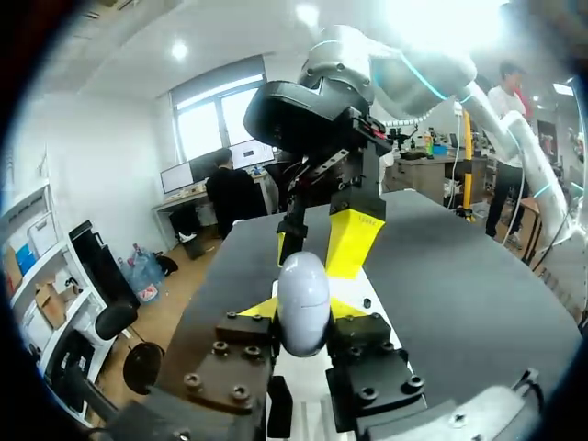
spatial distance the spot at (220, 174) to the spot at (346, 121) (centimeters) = 173.3
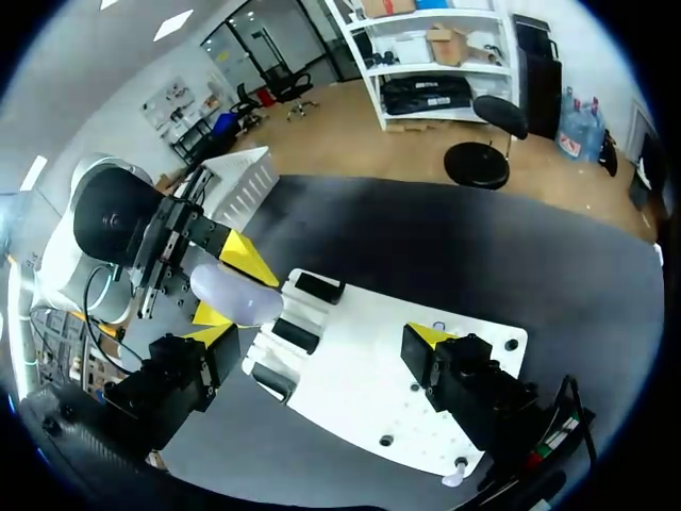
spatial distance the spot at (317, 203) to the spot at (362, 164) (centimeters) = 139.9
